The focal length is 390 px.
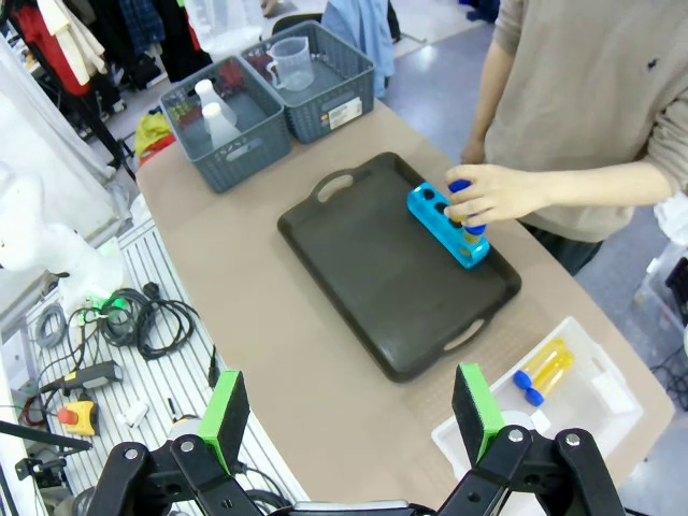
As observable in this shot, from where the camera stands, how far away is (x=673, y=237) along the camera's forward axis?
4.760ft

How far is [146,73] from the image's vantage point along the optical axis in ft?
8.305

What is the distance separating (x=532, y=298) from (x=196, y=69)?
1.893 meters

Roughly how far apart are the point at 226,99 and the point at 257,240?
465 millimetres

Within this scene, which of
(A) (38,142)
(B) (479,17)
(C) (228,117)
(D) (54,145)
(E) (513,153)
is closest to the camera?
(E) (513,153)

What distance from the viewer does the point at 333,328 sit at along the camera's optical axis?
661mm

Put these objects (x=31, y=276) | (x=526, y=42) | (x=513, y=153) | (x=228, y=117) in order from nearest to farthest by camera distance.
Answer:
(x=526, y=42)
(x=513, y=153)
(x=228, y=117)
(x=31, y=276)

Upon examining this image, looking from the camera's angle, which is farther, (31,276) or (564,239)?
(31,276)

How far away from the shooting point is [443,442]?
0.540 meters

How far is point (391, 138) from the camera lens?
2.742ft

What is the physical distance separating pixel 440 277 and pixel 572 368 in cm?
28.5

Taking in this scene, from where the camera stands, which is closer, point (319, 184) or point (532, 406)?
point (532, 406)

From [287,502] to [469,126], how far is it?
2024mm

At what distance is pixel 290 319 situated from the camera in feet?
2.221

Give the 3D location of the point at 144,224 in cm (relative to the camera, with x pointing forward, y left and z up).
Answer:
(99.7, 56.3, 11.6)

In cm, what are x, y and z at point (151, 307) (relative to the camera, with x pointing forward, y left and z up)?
(85.2, 46.3, -10.1)

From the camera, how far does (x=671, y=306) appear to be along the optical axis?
1317 mm

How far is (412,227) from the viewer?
0.726m

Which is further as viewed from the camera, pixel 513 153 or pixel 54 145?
pixel 54 145

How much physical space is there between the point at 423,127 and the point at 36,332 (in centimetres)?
203.0

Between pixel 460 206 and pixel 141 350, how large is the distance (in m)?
0.758

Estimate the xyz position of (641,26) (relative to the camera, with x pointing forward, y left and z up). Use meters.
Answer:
(0.343, -0.402, 0.325)

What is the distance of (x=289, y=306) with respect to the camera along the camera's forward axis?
68.8cm
